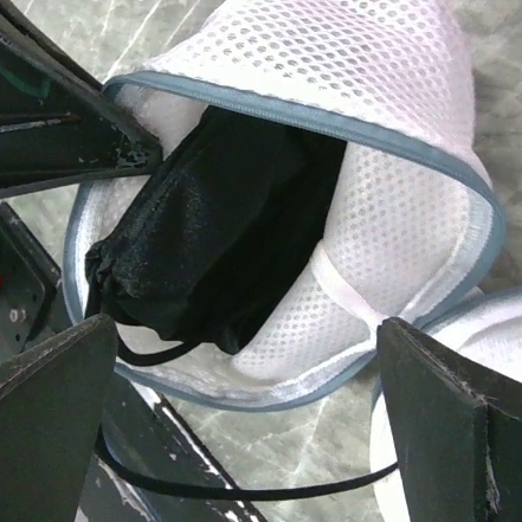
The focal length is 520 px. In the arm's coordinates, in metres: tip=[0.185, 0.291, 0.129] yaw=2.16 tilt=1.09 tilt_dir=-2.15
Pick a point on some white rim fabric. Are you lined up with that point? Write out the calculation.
White rim fabric: at (335, 57)
Where the gripper would land if lowered straight down: (351, 321)
Error right in the picture ≈ 0.026 m, after correcting for the viewing angle (in raw pixels, the point is left of the landing spot)
Error up in the picture ≈ 0.078 m
Picture right, in the arm's axes = (cos(yaw), sin(yaw)) = (cos(2.16), sin(2.16)) = (-0.556, 0.831)
Picture up, in the arm's axes = (-sin(yaw), cos(yaw)) = (-0.831, -0.556)
Move = error right * picture right + error up * picture up = 0.026 * (-0.556, 0.831) + 0.078 * (-0.831, -0.556) = (-0.079, -0.022) m
Target = tip + move = (0.185, 0.291) + (-0.079, -0.022) = (0.106, 0.269) m
Length of the move = sqrt((-0.079)^2 + (-0.022)^2) = 0.082 m
Lined up (within 0.02 m)? 0.082 >= 0.02, so no
